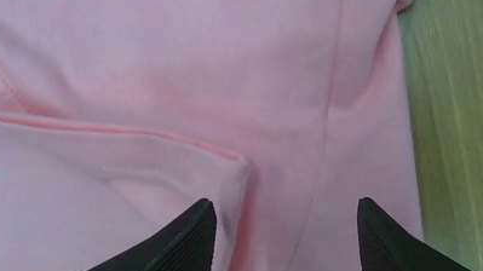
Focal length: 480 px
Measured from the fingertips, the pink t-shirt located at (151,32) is 8.9 cm away.
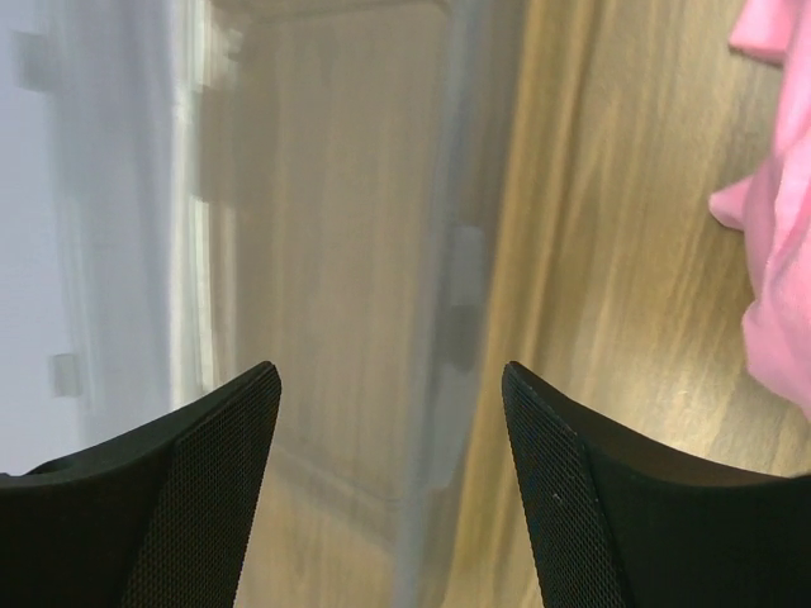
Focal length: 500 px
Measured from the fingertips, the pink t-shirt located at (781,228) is 11.3 cm away.
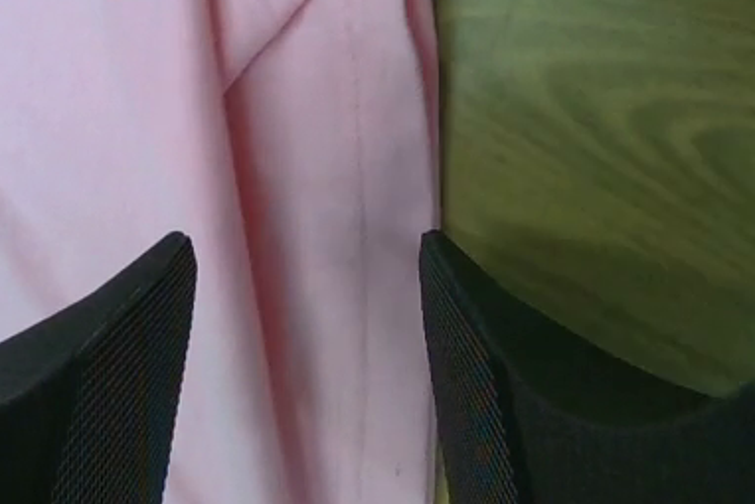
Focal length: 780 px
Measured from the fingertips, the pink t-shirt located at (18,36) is 11.6 cm away.
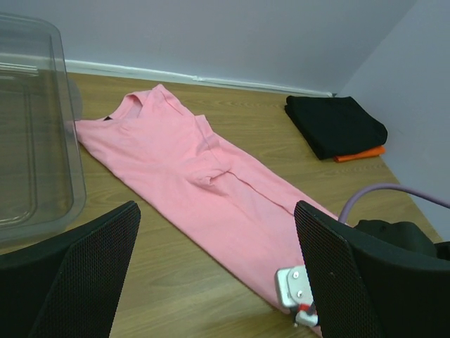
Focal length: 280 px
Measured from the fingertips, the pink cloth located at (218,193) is 37.3 cm away.
